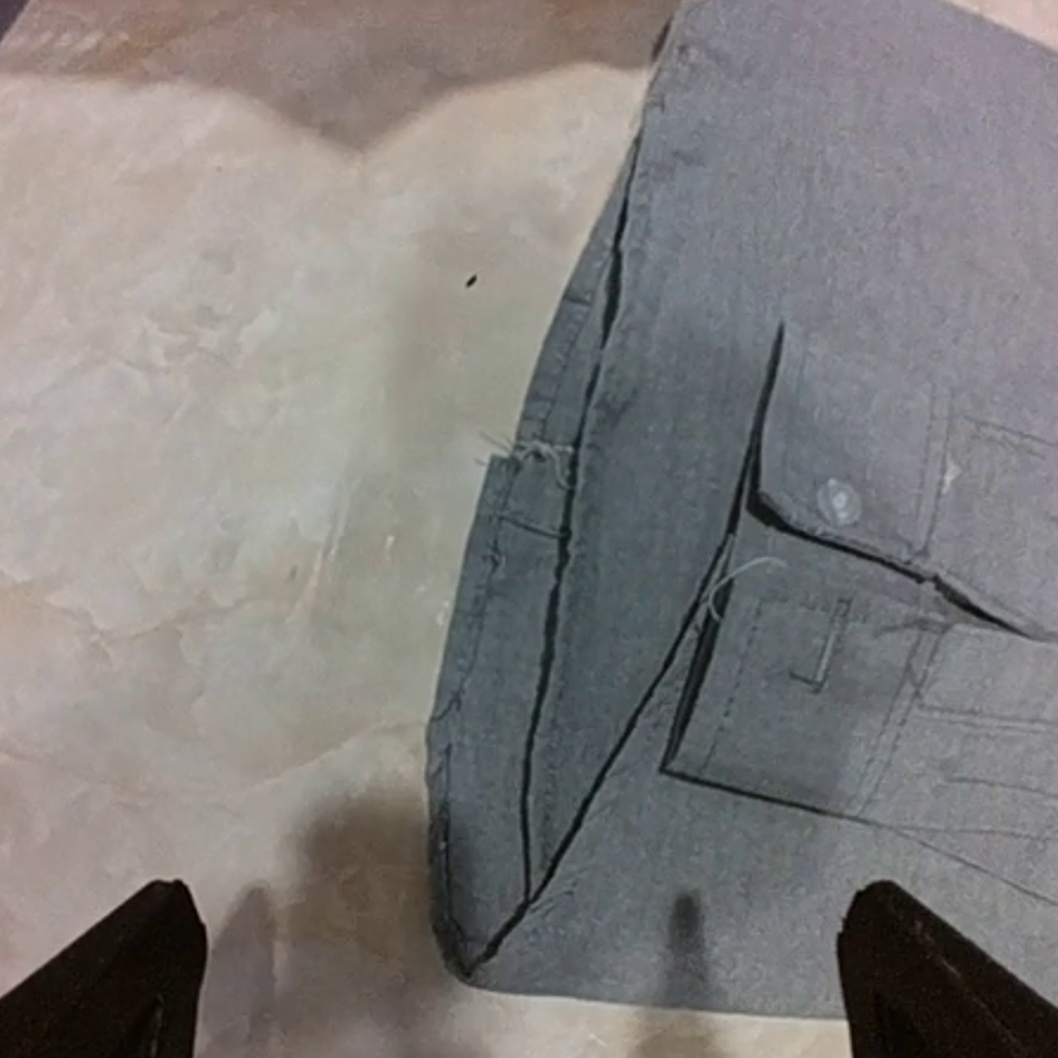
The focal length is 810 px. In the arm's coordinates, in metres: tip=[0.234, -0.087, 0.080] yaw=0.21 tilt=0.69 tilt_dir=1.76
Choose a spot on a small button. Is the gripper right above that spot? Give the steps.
Small button: pixel (838, 499)
Going straight down, the gripper lands at: (514, 853)
Gap right in the picture ≈ 0.081 m
Gap up in the picture ≈ 0.083 m
Picture right, in the arm's axes = (cos(yaw), sin(yaw)) = (cos(0.21), sin(0.21)) = (0.978, 0.208)
Picture up, in the arm's axes = (-sin(yaw), cos(yaw)) = (-0.208, 0.978)
Move = gap right × picture right + gap up × picture up = 0.081 × (0.978, 0.208) + 0.083 × (-0.208, 0.978) = (0.062, 0.098) m
Target = tip + move = (0.234, -0.087) + (0.062, 0.098) = (0.296, 0.011) m
Length of the move = √(0.062² + 0.098²) = 0.116 m
Lined up (within 0.02 m)? 0.116 ≥ 0.02, so no
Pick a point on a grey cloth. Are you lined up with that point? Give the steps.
Grey cloth: pixel (874, 570)
Going straight down, the gripper lands at: (514, 853)
Gap right in the picture ≈ 0.088 m
Gap up in the picture ≈ 0.064 m
Picture right, in the arm's axes = (cos(yaw), sin(yaw)) = (cos(0.21), sin(0.21)) = (0.978, 0.208)
Picture up, in the arm's axes = (-sin(yaw), cos(yaw)) = (-0.208, 0.978)
Move = gap right × picture right + gap up × picture up = 0.088 × (0.978, 0.208) + 0.064 × (-0.208, 0.978) = (0.073, 0.081) m
Target = tip + move = (0.234, -0.087) + (0.073, 0.081) = (0.307, -0.006) m
Length of the move = √(0.073² + 0.081²) = 0.109 m
Lined up (within 0.02 m)? 0.109 ≥ 0.02, so no
